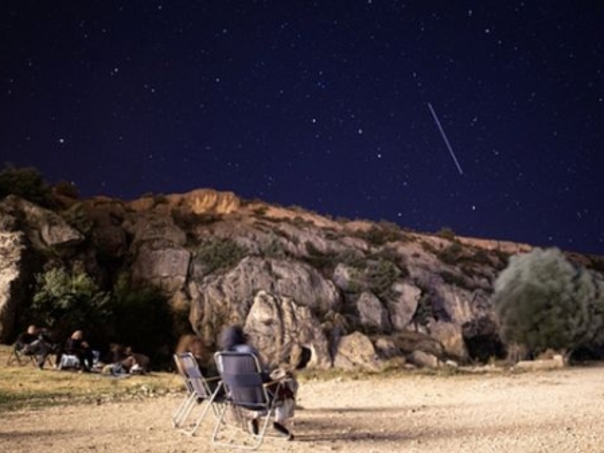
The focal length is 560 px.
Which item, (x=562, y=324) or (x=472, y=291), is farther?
(x=472, y=291)

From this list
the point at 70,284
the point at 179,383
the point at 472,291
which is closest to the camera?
the point at 179,383

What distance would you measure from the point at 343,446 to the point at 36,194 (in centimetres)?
2584

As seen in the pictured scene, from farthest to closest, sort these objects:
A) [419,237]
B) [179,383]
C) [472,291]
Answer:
[419,237], [472,291], [179,383]

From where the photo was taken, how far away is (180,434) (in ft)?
27.4

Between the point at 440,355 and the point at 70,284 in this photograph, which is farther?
the point at 440,355

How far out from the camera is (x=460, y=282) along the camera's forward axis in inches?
1319

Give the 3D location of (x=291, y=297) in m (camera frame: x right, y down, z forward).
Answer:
(-0.51, 3.43, 26.88)

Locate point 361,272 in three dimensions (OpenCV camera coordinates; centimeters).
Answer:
(330, 255, 3091)

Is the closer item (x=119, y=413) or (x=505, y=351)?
(x=119, y=413)

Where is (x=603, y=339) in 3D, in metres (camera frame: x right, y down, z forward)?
(14.57, 5.47, 26.23)

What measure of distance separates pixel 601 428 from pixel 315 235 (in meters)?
27.4

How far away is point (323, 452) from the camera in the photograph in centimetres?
705

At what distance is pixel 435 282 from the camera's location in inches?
1276

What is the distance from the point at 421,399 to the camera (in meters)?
13.1

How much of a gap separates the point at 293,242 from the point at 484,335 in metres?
12.3

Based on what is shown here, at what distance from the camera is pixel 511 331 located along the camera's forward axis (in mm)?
27399

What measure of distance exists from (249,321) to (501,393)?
42.8 ft

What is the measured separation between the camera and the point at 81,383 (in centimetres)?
1449

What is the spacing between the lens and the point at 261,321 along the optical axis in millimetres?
24734

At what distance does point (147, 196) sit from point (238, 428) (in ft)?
121

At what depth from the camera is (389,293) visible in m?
30.5

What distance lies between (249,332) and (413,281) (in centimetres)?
1162
